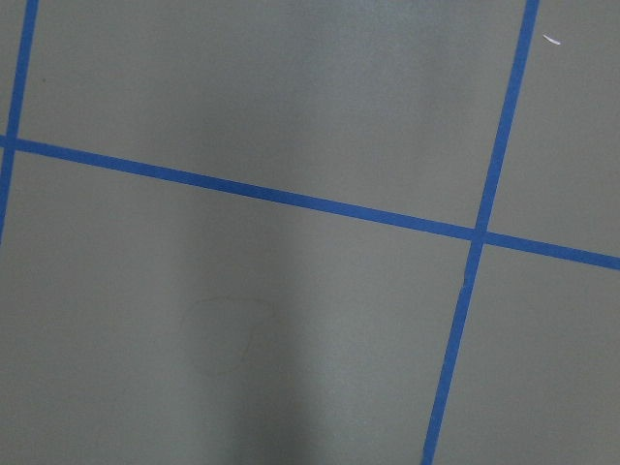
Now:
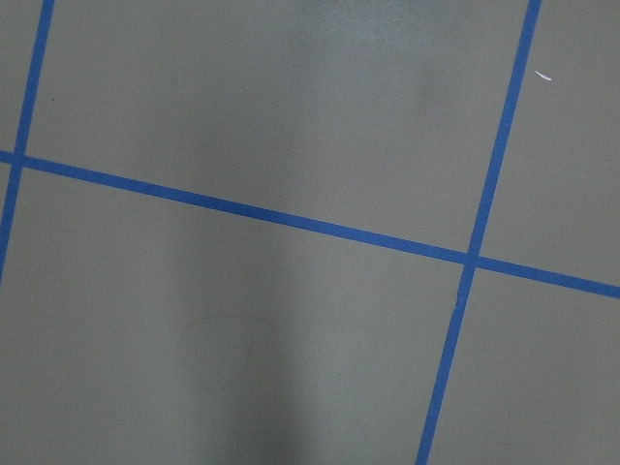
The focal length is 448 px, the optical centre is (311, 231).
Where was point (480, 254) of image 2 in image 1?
[488, 229]
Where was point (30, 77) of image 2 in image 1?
[20, 58]
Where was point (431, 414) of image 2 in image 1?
[439, 396]
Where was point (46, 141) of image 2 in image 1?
[37, 123]
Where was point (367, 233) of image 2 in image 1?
[369, 210]
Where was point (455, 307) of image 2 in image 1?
[463, 285]
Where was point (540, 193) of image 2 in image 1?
[550, 164]
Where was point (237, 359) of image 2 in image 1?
[238, 343]
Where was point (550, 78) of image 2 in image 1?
[559, 43]
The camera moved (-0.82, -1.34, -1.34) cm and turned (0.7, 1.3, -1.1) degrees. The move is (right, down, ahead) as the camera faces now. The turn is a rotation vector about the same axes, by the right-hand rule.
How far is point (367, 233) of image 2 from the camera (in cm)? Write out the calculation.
Match in image 1: (369, 210)
Lens distortion: small
Without the rotation = (369, 210) rotated by (-0.7, -1.3, 1.1) degrees = (359, 217)
Disparity in y = 217 − 233 = -16 px
Pixels from centre = 217 − 231 = -14 px
Depth = (focal length × move down − pixels from centre × move ahead) ÷ disparity = (448 × (-1.34) − (-14) × (-1.34)) ÷ (-16) = (-600.32 − 18.76) ÷ (-16) = -619.08 ÷ (-16) = 38.7 cm
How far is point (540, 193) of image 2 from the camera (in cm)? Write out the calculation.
Match in image 1: (550, 164)
Lens distortion: small
Without the rotation = (550, 164) rotated by (-0.7, -1.3, 1.1) degrees = (538, 175)
Disparity in y = 175 − 193 = -18 px
Pixels from centre = 175 − 231 = -56 px
Depth = (focal length × move down − pixels from centre × move ahead) ÷ disparity = (448 × (-1.34) − (-56) × (-1.34)) ÷ (-18) = (-600.32 − 75.04) ÷ (-18) = -675.36 ÷ (-18) = 37.5 cm
